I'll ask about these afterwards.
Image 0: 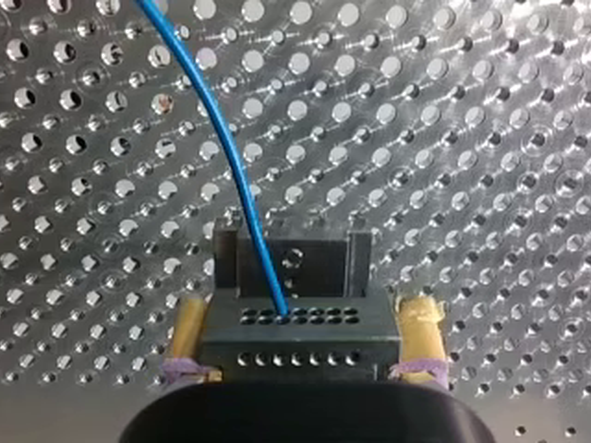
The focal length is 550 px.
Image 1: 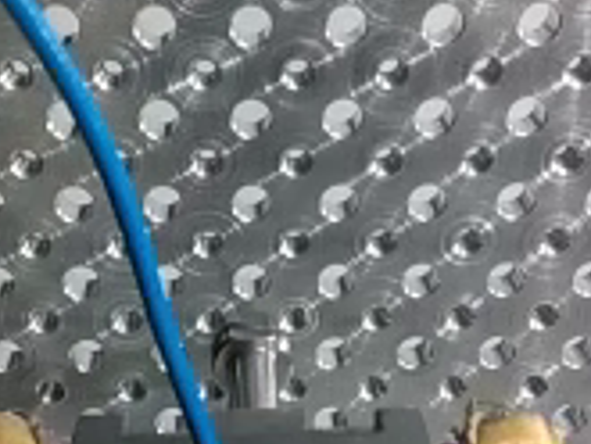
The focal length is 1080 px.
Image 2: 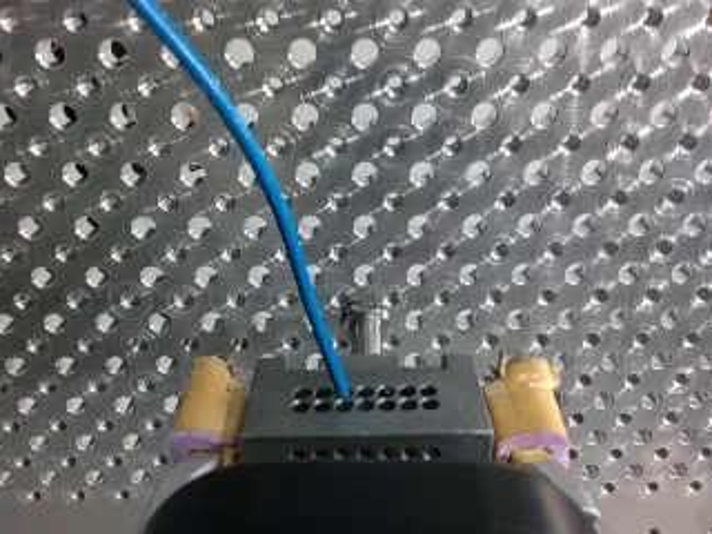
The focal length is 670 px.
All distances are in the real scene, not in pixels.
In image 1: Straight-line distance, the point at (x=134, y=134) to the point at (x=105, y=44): 2 cm.
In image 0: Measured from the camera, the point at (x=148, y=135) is 26 cm away.
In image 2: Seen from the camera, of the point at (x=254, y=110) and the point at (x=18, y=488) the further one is the point at (x=18, y=488).
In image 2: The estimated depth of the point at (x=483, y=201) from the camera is 24 cm.
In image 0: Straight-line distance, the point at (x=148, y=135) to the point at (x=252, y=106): 5 cm.
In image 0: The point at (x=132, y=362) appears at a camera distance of 30 cm.
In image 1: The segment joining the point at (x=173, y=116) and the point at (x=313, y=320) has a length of 6 cm.
